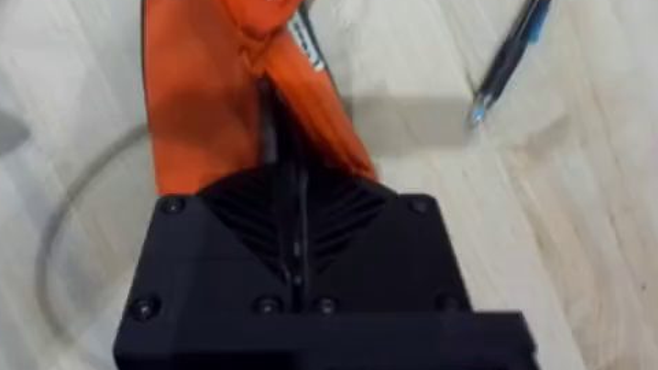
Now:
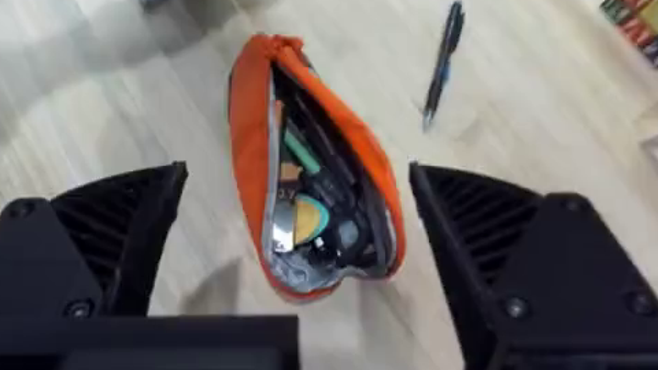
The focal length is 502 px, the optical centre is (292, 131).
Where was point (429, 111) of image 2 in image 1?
[488, 94]
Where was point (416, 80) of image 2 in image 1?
[479, 30]
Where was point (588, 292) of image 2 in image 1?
on the gripper
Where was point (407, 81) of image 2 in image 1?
[464, 31]
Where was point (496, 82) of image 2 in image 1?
[617, 57]
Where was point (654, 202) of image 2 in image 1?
out of view
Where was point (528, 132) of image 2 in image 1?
[639, 152]
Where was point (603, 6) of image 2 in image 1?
out of view
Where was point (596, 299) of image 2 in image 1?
on the gripper
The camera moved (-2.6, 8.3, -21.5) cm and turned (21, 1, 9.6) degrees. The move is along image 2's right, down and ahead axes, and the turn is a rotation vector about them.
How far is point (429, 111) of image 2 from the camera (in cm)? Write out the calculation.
In image 1: (488, 94)
Lens distortion: small
Corrected for the turn = (488, 94) rotated by (-21, -1, -9.6) degrees = (490, 248)
Disparity in y = 248 - 111 = 137 px
Pixels from centre = 248 - 131 = 117 px
Depth = (focal length * move down - pixels from centre * move ahead) / disparity = (502 * 8.3 - 117 * (-21.5)) / 137 = (4166.6 - (-2515.5)) / 137 = 6682.1 / 137 = 48.8 cm
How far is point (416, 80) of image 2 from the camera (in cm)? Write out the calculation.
In image 1: (479, 30)
Lens distortion: small
Corrected for the turn = (479, 30) rotated by (-21, -1, -9.6) degrees = (462, 187)
Disparity in y = 187 - 80 = 107 px
Pixels from centre = 187 - 131 = 56 px
Depth = (focal length * move down - pixels from centre * move ahead) / disparity = (502 * 8.3 - 56 * (-21.5)) / 107 = (4166.6 - (-1204)) / 107 = 5370.6 / 107 = 50.2 cm
